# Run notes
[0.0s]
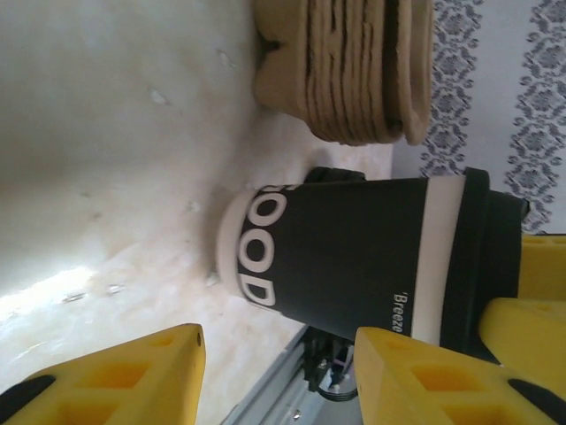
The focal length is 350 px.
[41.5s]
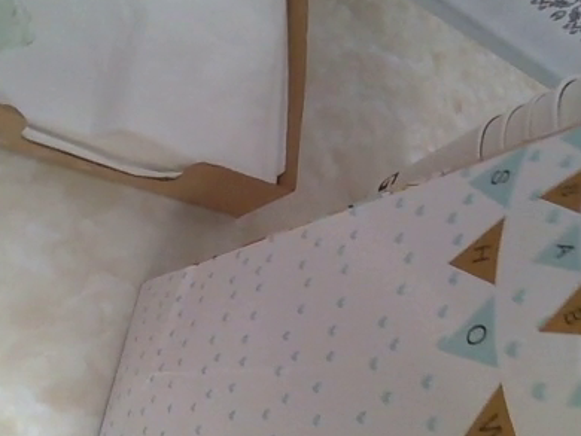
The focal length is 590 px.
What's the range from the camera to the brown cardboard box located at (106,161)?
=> Looks like 29.4 cm.
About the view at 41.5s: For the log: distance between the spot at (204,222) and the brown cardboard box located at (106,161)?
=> About 8.1 cm, straight-line.
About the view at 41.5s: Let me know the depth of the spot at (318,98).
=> 44.4 cm, roughly.
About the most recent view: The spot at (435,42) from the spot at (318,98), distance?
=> Around 17.6 cm, point to point.
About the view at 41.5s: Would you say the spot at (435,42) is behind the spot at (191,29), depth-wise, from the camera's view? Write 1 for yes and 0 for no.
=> 1
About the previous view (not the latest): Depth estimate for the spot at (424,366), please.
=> Approximately 7.0 cm.
